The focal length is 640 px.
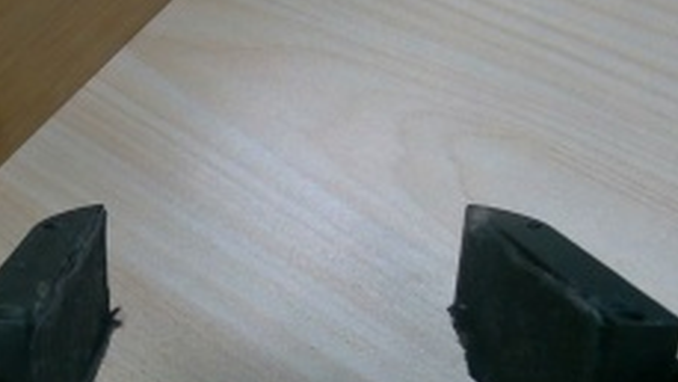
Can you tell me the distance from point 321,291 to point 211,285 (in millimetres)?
23

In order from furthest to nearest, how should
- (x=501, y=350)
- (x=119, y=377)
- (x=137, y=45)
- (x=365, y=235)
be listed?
1. (x=137, y=45)
2. (x=365, y=235)
3. (x=119, y=377)
4. (x=501, y=350)

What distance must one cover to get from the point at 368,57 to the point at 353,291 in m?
0.07

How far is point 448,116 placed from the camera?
167 mm

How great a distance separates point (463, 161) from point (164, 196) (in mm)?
71

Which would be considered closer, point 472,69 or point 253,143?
point 253,143

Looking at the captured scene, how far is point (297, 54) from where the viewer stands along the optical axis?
0.564 feet

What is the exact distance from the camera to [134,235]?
0.14m

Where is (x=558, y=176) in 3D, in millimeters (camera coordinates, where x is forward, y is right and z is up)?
(161, 50, 3)

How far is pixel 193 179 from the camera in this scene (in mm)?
148

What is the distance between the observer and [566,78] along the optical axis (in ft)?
0.59

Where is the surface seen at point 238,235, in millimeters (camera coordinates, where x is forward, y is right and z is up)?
(142, -23, -10)

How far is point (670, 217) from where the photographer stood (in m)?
0.16

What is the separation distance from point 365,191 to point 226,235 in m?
0.03

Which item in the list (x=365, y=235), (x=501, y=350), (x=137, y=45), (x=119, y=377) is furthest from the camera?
(x=137, y=45)

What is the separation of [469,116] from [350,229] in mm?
45

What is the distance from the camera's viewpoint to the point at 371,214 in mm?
149

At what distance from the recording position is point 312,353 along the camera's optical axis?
0.427 feet

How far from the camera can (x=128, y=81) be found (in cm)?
16.0

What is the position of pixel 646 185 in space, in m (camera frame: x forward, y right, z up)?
(0.163, 0.070, 0.001)

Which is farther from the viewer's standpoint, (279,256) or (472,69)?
(472,69)

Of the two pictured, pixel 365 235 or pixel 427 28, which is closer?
pixel 365 235
